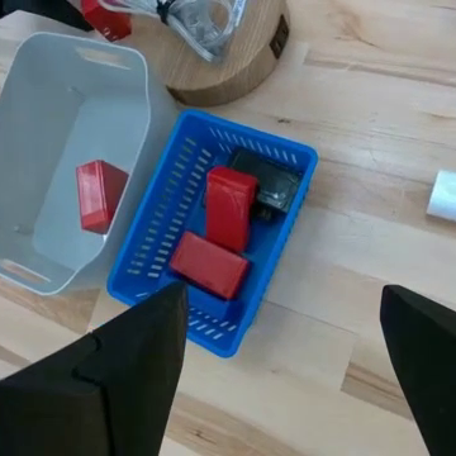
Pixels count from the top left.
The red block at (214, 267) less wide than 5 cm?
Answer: Yep
